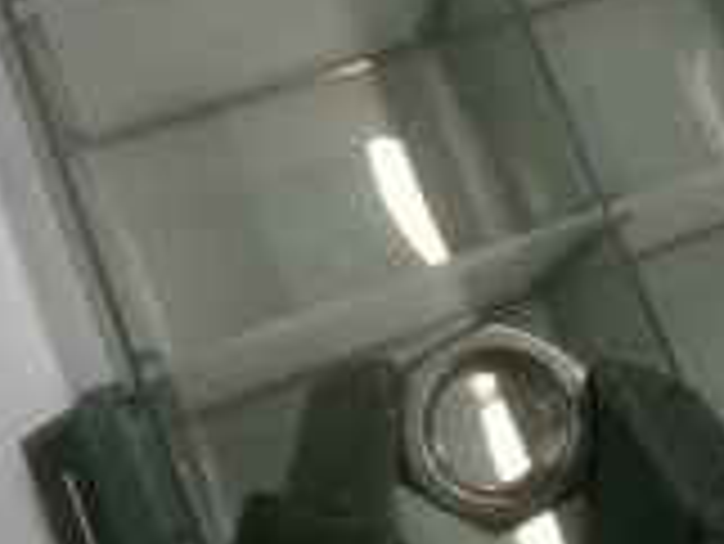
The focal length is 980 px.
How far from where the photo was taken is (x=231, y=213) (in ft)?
0.541

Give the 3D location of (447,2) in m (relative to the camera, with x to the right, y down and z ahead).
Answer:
(0.014, -0.042, 0.159)

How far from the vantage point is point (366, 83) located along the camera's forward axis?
0.173 m

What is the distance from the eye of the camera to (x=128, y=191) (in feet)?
0.539

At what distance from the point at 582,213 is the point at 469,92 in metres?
0.045

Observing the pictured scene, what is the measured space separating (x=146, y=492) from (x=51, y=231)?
2.29 inches

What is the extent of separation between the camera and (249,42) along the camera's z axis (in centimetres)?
15.2

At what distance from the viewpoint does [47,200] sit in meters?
0.164

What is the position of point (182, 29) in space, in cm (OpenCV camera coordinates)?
(-2.5, -3.3, 14.2)

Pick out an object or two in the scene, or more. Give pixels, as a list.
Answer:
- hex nut [492, 424]

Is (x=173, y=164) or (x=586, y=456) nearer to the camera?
(x=586, y=456)

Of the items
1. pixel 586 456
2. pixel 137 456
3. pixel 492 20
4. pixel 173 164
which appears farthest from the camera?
pixel 173 164

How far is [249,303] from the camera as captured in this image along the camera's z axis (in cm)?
16.1

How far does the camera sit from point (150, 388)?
0.385ft

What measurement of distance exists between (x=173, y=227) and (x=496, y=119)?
5.5 centimetres

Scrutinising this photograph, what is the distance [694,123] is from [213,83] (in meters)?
0.085

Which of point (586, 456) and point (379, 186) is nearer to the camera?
point (586, 456)

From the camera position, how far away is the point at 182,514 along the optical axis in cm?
11.8
